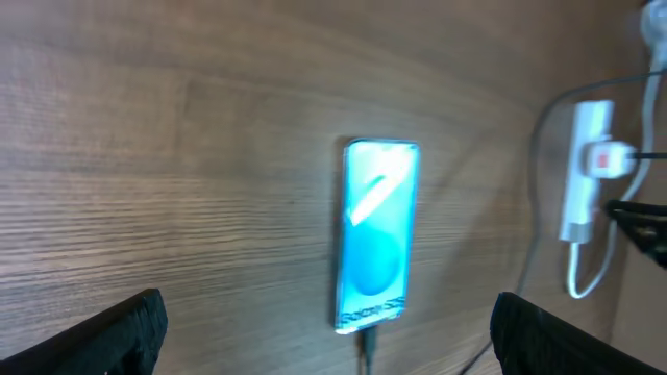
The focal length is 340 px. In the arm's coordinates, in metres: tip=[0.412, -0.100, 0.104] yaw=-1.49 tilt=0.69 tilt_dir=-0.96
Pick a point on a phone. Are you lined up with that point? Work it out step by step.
Phone: pixel (380, 160)
Spot straight below the gripper: (211, 224)
Gap right in the image ≈ 0.119 m
Gap up in the image ≈ 0.033 m
Image right, in the arm's axes = (cos(yaw), sin(yaw)) = (cos(-1.49), sin(-1.49)) = (0.081, -0.997)
Image up, in the arm's axes = (-sin(yaw), cos(yaw)) = (0.997, 0.081)
Move = gap right * image right + gap up * image up = 0.119 * (0.081, -0.997) + 0.033 * (0.997, 0.081) = (0.043, -0.116) m
New position = tip + move = (0.412, -0.100) + (0.043, -0.116) = (0.455, -0.216) m
Distance to move = sqrt(0.043^2 + (-0.116)^2) = 0.124 m
Lined up (within 0.02 m)? 0.124 >= 0.02, so no
